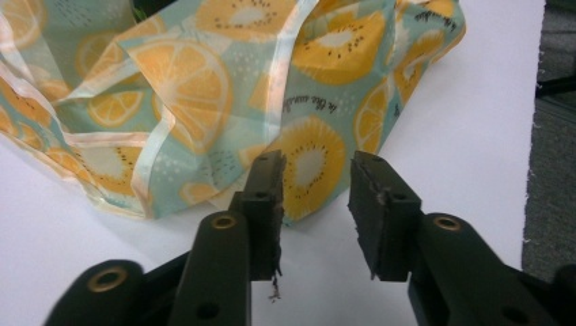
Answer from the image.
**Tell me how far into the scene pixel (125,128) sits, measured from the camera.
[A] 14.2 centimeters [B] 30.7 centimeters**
[A]

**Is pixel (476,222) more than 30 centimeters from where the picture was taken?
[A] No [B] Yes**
[A]

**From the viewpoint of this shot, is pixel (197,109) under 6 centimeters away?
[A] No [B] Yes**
[A]

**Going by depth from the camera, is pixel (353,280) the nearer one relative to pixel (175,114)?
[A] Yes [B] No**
[B]

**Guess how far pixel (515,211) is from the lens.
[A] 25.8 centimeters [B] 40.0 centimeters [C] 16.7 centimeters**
[C]

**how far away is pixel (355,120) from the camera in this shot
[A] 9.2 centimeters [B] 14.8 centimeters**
[B]

